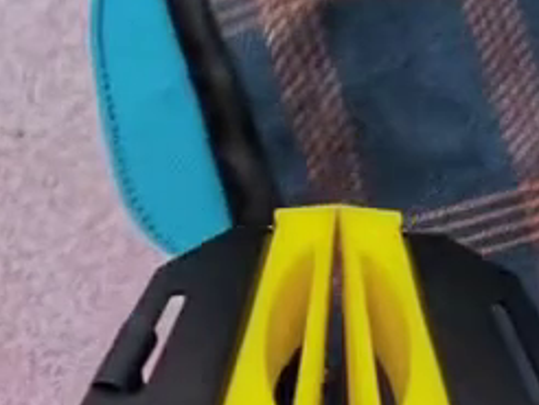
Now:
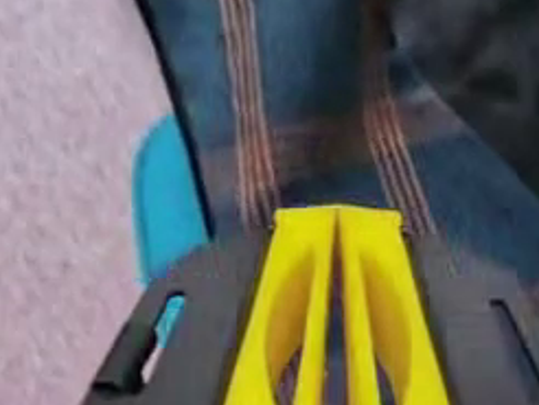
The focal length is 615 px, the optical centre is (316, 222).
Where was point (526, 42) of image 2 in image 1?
out of view
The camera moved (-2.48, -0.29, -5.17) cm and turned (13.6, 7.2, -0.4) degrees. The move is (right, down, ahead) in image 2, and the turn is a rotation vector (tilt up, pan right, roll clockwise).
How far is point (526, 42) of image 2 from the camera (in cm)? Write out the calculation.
In image 1: out of view, so can't triangulate
Estimated depth: about 27.0 cm
